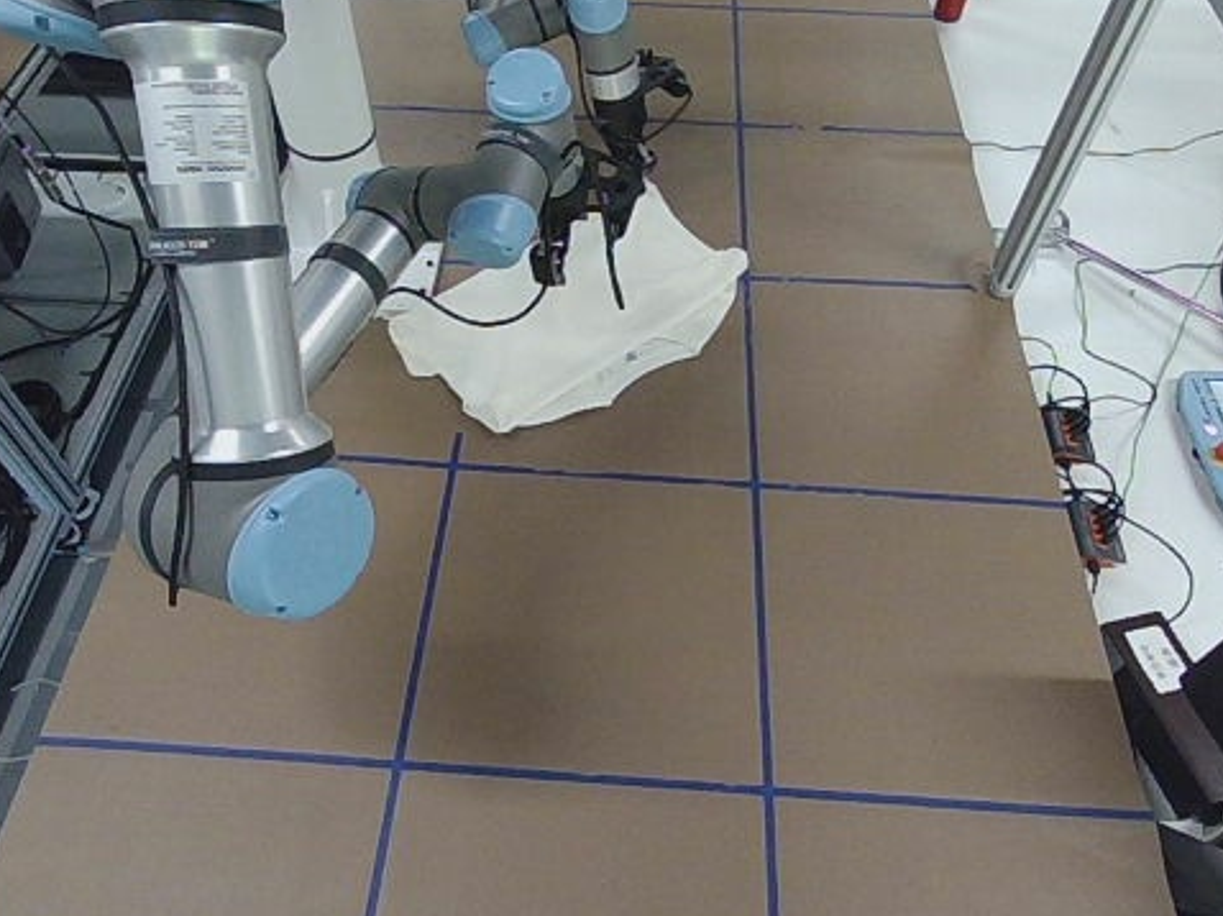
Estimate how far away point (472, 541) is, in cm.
118.4
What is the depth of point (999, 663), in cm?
108.8
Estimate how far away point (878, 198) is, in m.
1.572
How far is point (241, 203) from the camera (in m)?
0.629
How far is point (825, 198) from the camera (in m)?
1.578
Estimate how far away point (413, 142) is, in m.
1.652
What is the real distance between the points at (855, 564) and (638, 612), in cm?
28.0
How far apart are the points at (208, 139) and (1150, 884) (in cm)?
107.7
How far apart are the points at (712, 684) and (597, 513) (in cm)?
26.8
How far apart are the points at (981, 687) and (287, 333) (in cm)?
84.0
